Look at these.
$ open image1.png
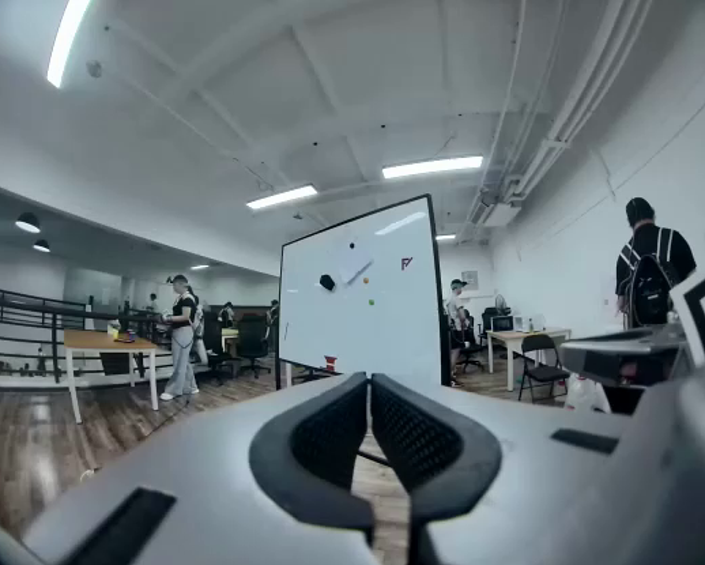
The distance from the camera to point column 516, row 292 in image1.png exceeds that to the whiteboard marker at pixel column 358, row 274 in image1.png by 2.5 metres.
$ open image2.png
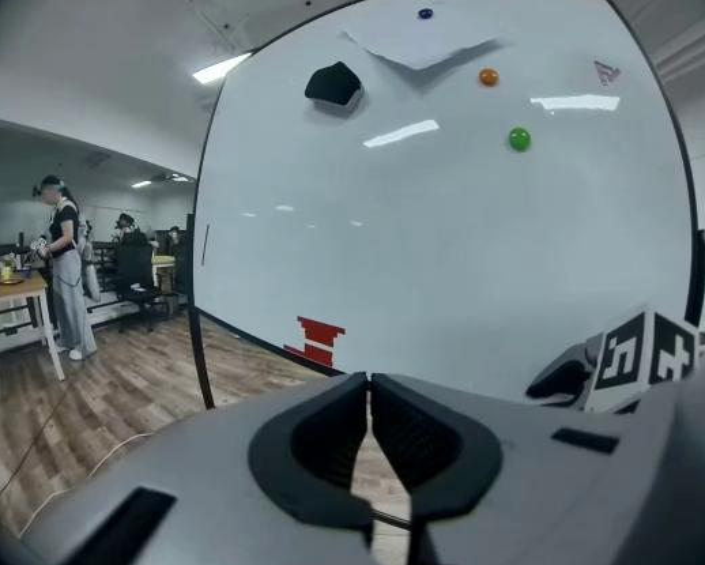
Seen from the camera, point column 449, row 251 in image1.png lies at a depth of 5.5 metres.
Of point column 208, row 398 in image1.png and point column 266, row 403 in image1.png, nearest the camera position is point column 266, row 403 in image1.png.
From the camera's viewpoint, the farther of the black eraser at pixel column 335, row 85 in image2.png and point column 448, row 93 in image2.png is the black eraser at pixel column 335, row 85 in image2.png.
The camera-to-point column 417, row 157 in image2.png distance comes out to 0.3 metres.
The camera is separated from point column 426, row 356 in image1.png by 0.8 metres.
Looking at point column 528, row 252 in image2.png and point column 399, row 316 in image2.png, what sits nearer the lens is point column 528, row 252 in image2.png.
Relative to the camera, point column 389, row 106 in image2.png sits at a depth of 0.3 metres.
